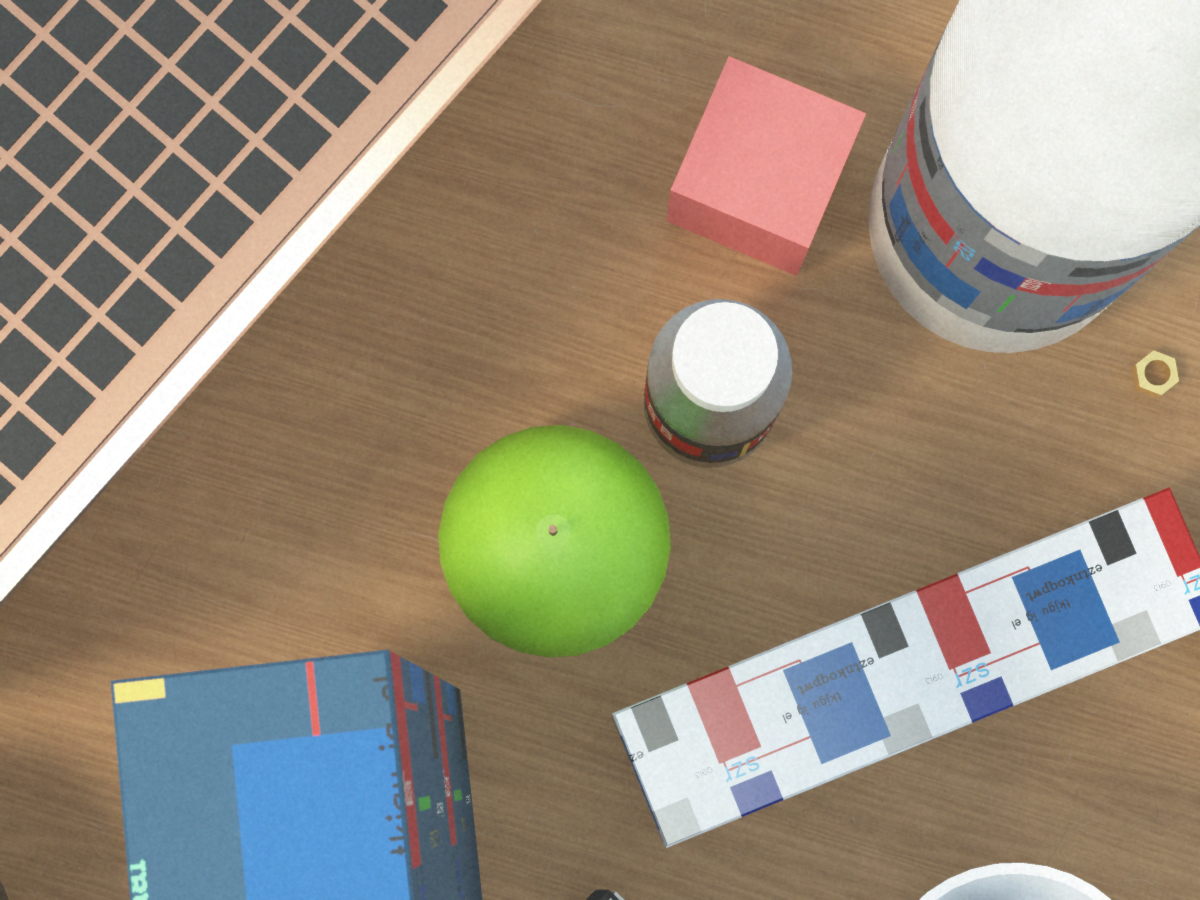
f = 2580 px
Q1. How far is the cube near 763,165 from where the picture was taken?
A1. The camera sees the cube near 763,165 at a depth of 0.801 metres.

Q2. How far is the box near 914,668 from me, looking through this camera?
A2. The camera's distance to the box near 914,668 comes out to 0.790 metres.

Q3. Could you estimate how far the nut near 1166,365 is from the camera?
A3. The estimated depth of the nut near 1166,365 from the camera is 0.835 metres.

Q4. How far from the camera would you say the bottle near 716,382 is?
A4. The camera sees the bottle near 716,382 at a depth of 0.739 metres.

Q5. If I'm looking through this camera, how far away is the surface at 103,423?
A5. The surface at 103,423 appears at a camera distance of 0.825 metres.

Q6. What depth does the camera see the surface at 806,31 at?
A6. Relative to the camera, the surface at 806,31 sits at a depth of 0.854 metres.

